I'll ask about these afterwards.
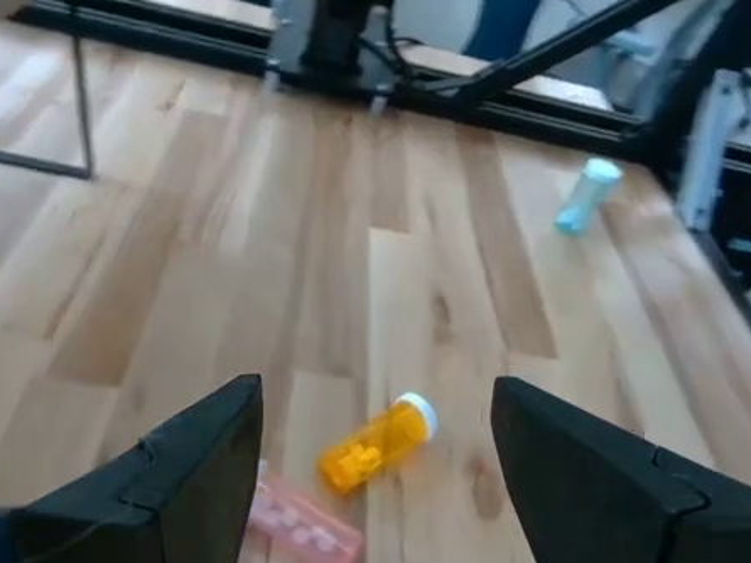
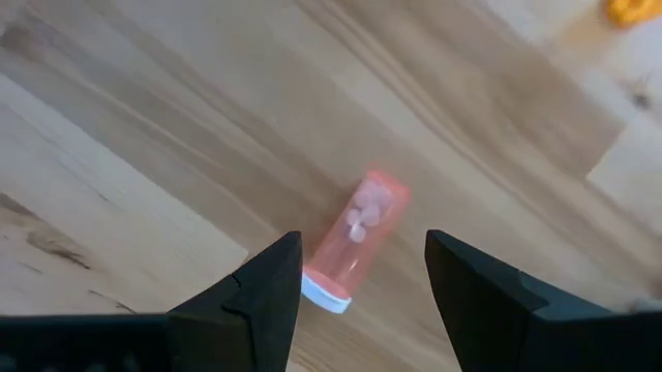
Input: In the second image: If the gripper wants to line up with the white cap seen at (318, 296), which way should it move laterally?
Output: Left.
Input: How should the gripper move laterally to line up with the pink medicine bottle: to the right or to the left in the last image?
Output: Left.
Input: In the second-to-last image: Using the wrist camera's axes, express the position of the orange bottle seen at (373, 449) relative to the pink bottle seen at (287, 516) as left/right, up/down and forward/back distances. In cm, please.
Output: Right by 4.2 cm, up by 2.4 cm, forward by 2.7 cm.
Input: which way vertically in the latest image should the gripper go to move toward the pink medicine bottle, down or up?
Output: Down.
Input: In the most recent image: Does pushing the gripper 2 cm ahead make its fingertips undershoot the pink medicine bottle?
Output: Yes.
